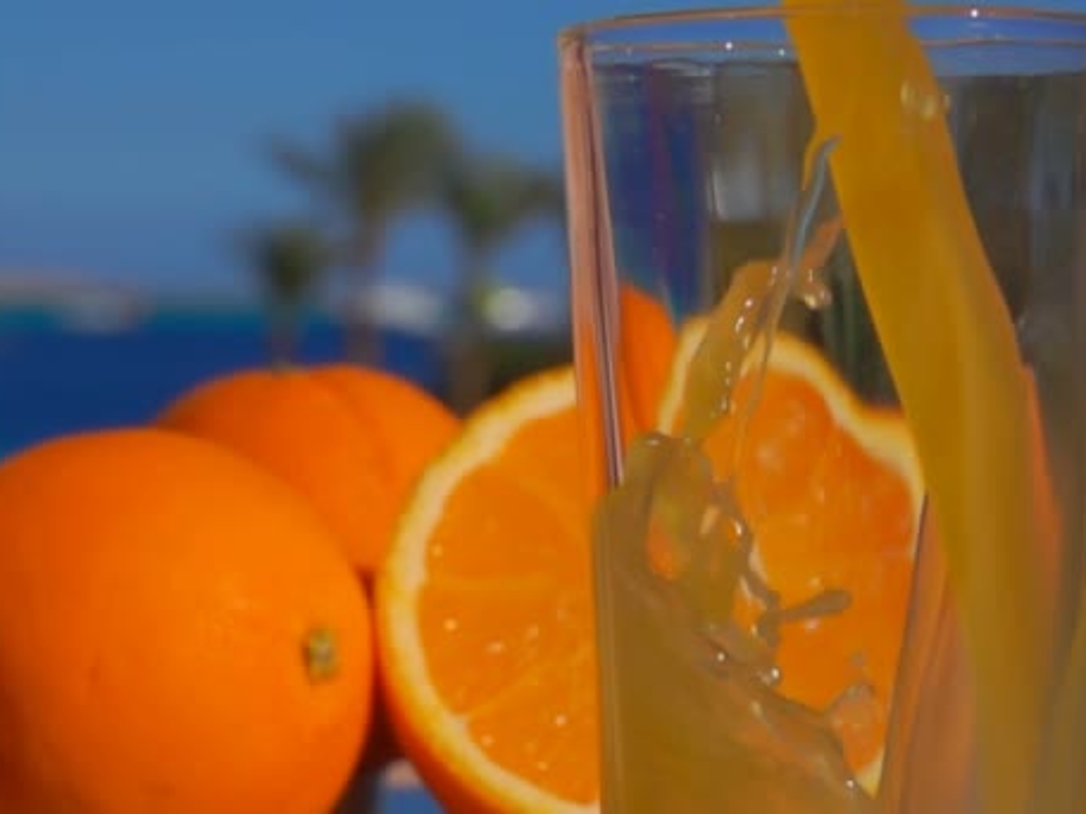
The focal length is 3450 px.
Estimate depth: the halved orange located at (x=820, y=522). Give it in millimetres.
527mm.

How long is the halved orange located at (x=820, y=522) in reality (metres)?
Roughly 0.069m at its longest.

